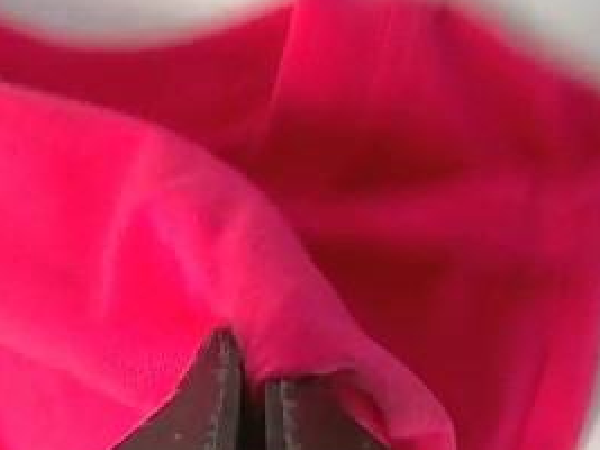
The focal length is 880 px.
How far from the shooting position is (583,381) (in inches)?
7.94

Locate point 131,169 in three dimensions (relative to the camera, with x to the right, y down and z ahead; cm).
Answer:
(-3.5, -1.2, 17.8)

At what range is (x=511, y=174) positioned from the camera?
0.647 feet

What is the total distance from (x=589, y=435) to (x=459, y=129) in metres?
0.08

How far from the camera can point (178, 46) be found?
0.785 feet

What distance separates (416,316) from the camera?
206 mm

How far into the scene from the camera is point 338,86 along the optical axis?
0.684ft

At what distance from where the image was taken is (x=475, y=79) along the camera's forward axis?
0.20 m

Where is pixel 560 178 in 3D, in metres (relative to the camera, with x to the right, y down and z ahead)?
(0.057, -0.011, 0.194)

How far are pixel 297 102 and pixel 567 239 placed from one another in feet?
0.23

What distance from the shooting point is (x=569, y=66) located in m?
0.20

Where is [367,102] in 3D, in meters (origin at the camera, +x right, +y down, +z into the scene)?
(0.015, -0.029, 0.207)

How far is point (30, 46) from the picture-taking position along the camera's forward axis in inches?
10.32

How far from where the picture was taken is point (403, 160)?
0.676 feet
